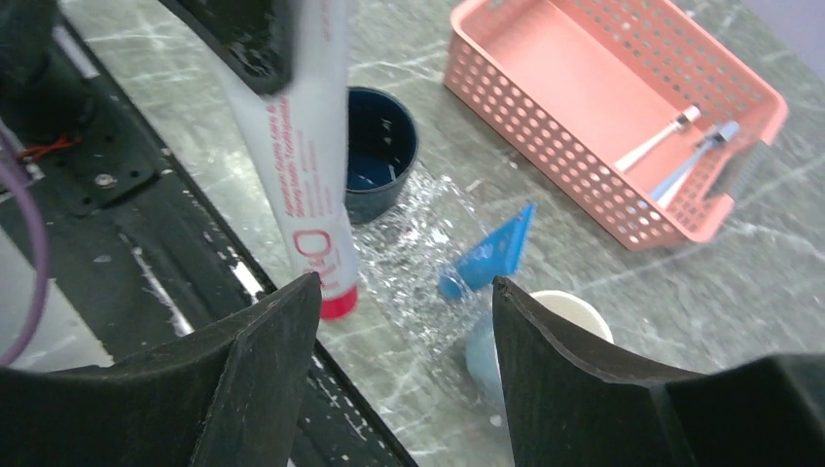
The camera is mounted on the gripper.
Relative to the hand, does the dark blue mug near (382, 125) fall on the left or right?
Answer: Left.
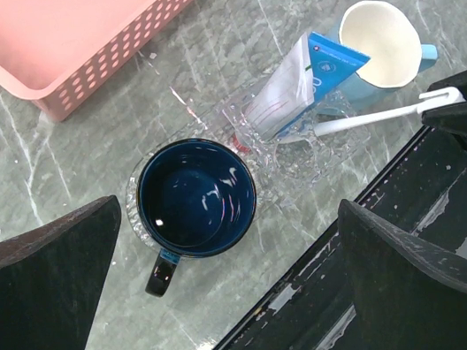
Relative to the hand, does the dark blue mug near (195, 182) fall on the left or right?
Answer: Left.
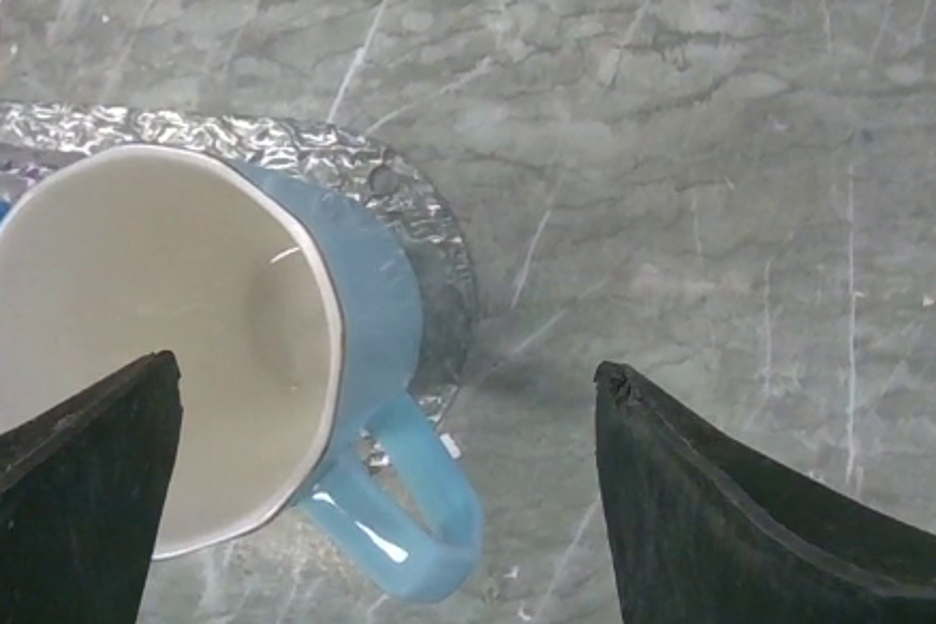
Relative to the hand, does the white mug near (176, 251) fall on the left or right?
Answer: Left.
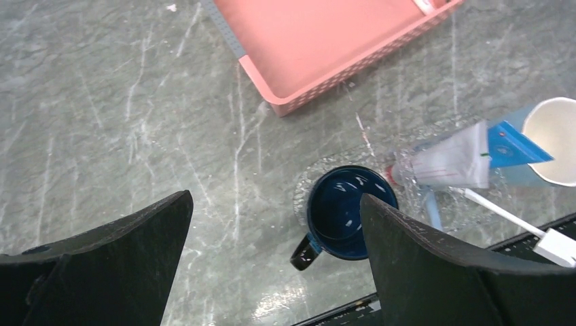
Relative to the hand, does the light blue mug near (545, 120) fall on the left or right?
Answer: Right.
